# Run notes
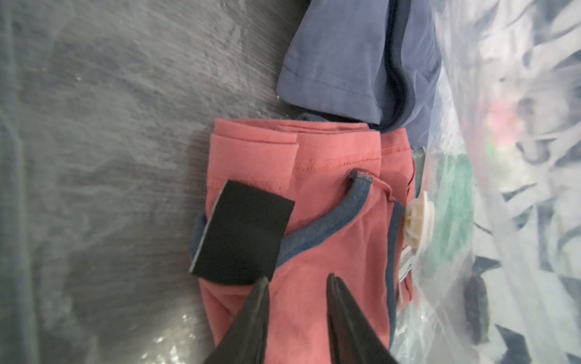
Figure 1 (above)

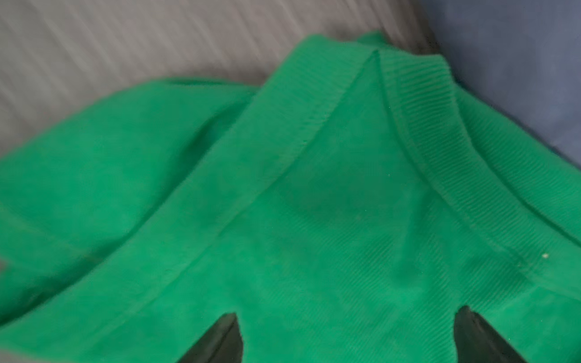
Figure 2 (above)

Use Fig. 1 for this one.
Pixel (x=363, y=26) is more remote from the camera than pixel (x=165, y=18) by 4.2 cm.
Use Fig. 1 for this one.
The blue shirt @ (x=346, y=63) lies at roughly 13.4 cm from the camera.
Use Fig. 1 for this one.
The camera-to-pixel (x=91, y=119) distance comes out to 7.7 cm.
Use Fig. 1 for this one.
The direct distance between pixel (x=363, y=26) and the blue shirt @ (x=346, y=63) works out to 2.6 cm.
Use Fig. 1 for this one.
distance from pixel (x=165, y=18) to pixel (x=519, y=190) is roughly 83.5 cm
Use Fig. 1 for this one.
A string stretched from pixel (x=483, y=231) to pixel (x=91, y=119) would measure 87.4 cm.
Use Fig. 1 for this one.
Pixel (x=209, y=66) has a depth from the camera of 10.6 cm.
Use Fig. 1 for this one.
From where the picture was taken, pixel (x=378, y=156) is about 13.9 cm away.
